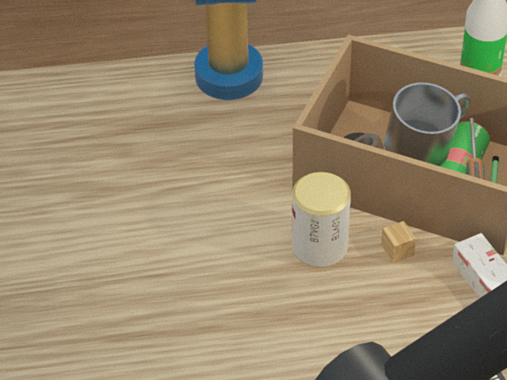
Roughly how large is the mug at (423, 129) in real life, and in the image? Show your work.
Real size ~ 10.4 cm
Edges: (415, 158), (436, 85)
Size in pixels = sqrt((436 - 415)**2 + (158 - 85)**2) = 76 px
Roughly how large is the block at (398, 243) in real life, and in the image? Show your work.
Real size ~ 4.7 cm
Edges: (392, 225), (404, 258)
Size in pixels = sqrt((404 - 392)**2 + (258 - 225)**2) = 35 px
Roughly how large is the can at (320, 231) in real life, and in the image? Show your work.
Real size ~ 12.5 cm
Edges: (320, 266), (321, 173)
Size in pixels = sqrt((321 - 320)**2 + (266 - 173)**2) = 93 px
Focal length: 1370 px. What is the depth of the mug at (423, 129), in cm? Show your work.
Depth = focal length * real size / size in pixels = 1370 * 10.4 / 76 = 187.5 cm
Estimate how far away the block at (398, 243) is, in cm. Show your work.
Depth = focal length * real size / size in pixels = 1370 * 4.7 / 35 = 184.0 cm
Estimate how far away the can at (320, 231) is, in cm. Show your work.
Depth = focal length * real size / size in pixels = 1370 * 12.5 / 93 = 184.1 cm
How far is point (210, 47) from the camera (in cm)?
196.7
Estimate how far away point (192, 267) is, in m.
1.790
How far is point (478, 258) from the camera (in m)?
1.745
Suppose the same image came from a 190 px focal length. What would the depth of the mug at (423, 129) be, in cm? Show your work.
Depth = focal length * real size / size in pixels = 190 * 10.4 / 76 = 26.0 cm
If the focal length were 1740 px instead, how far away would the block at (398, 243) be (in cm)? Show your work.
Depth = focal length * real size / size in pixels = 1740 * 4.7 / 35 = 233.7 cm
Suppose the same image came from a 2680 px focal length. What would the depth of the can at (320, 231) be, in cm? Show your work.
Depth = focal length * real size / size in pixels = 2680 * 12.5 / 93 = 360.2 cm
